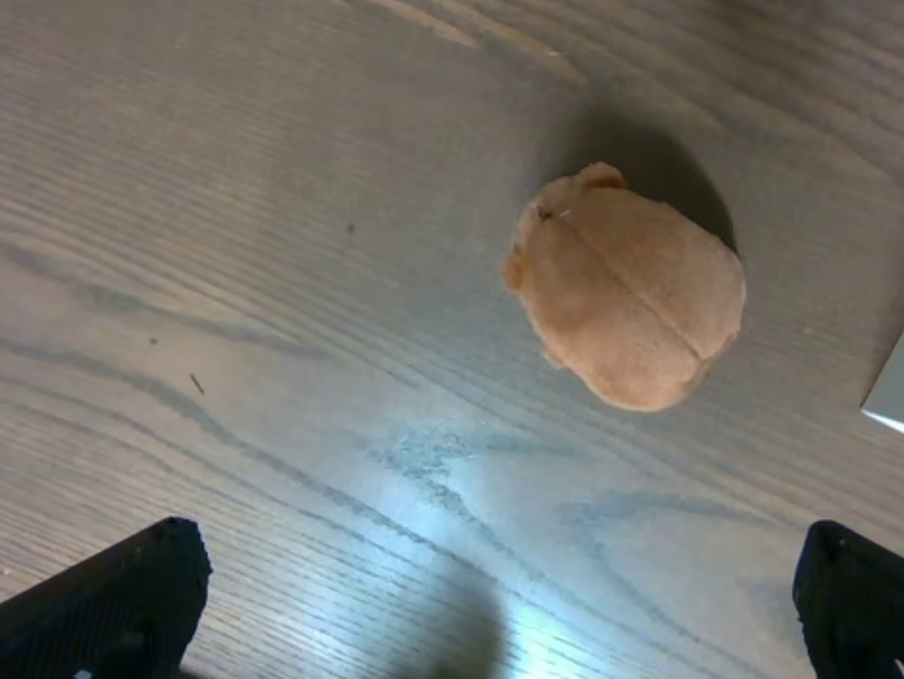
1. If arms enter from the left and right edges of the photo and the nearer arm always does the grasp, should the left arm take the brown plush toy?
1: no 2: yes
1
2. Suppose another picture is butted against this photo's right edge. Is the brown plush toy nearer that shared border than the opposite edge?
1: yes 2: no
1
